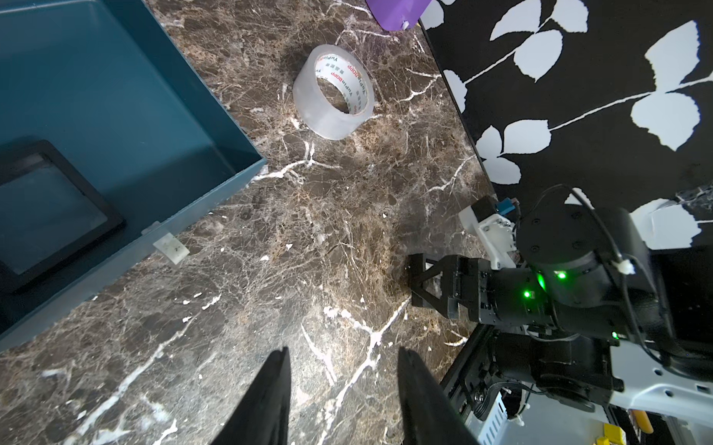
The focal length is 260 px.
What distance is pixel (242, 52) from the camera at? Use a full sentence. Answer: Seen from the camera, pixel (242, 52) lies at a depth of 29.4 cm.
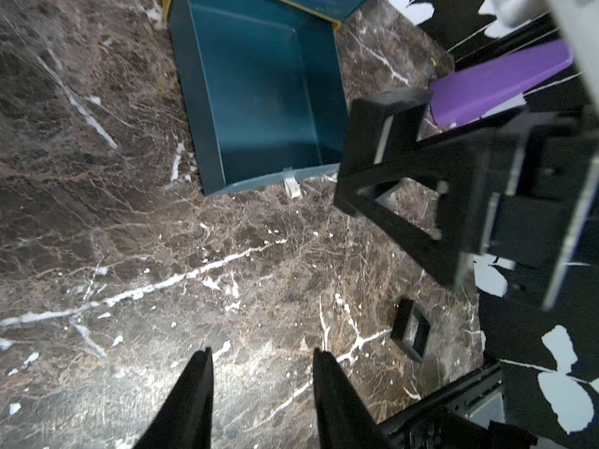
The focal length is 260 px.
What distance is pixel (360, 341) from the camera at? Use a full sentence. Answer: Seen from the camera, pixel (360, 341) lies at a depth of 39.1 cm.
